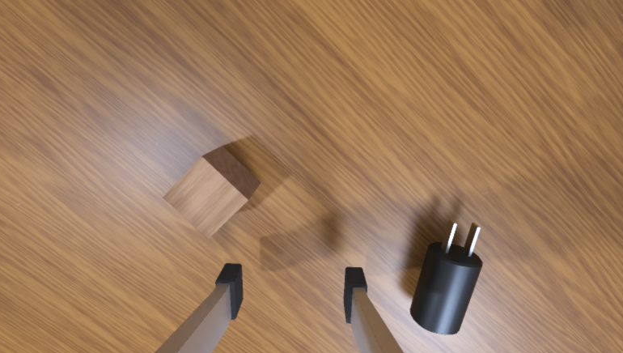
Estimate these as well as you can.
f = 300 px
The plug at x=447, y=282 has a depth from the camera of 159 mm.
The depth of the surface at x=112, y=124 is 169 mm.
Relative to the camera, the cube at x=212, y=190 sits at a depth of 144 mm.
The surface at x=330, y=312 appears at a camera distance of 196 mm.
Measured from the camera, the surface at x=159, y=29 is 155 mm away.
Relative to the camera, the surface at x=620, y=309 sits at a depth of 187 mm.
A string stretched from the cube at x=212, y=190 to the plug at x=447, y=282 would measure 132 mm.
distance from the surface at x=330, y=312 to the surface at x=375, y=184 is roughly 92 mm
